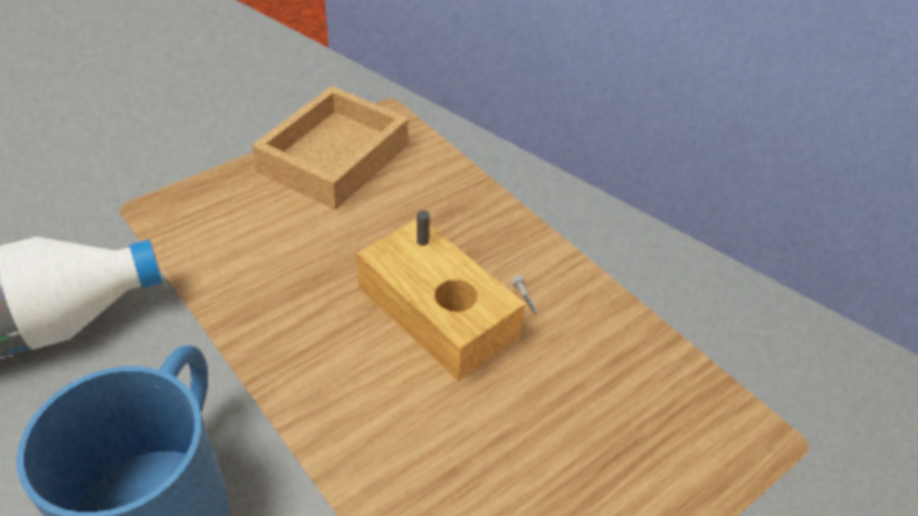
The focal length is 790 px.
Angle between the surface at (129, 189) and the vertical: 89 deg
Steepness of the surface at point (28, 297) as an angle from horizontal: 49 deg
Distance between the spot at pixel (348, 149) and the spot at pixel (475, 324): 22.9 cm
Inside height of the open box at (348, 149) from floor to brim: 2.0 cm
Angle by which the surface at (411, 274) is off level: 0 deg
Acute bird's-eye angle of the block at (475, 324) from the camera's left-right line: 48 deg
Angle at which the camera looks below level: 46 deg
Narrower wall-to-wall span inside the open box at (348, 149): 6.5 cm
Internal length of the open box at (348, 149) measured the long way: 8.5 cm
